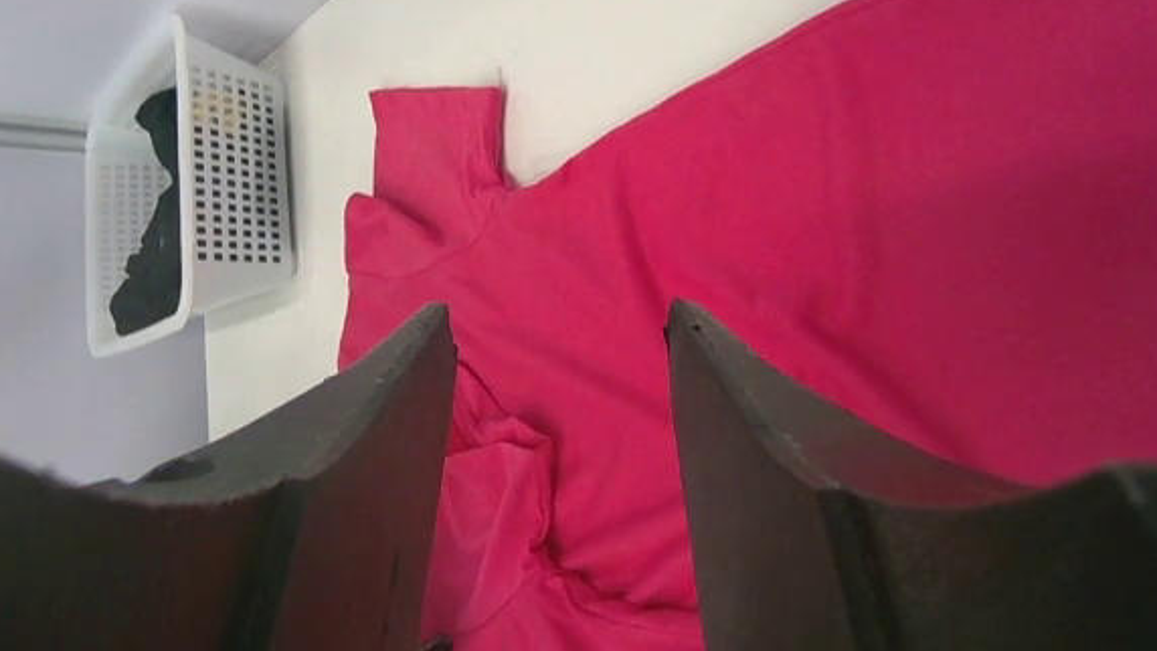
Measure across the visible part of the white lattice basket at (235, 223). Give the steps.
Real size ~ 23.3 cm
Edges: (185, 29), (191, 316)
Size in pixels = sqrt((191 - 185)**2 + (316 - 29)**2) = 287 px
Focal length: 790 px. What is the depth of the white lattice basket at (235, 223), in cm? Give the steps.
Depth = focal length * real size / size in pixels = 790 * 23.3 / 287 = 64.1 cm
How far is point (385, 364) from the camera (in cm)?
11.0
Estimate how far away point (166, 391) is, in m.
0.899
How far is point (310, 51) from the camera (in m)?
0.690
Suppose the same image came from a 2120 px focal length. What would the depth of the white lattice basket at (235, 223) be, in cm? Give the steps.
Depth = focal length * real size / size in pixels = 2120 * 23.3 / 287 = 172.1 cm
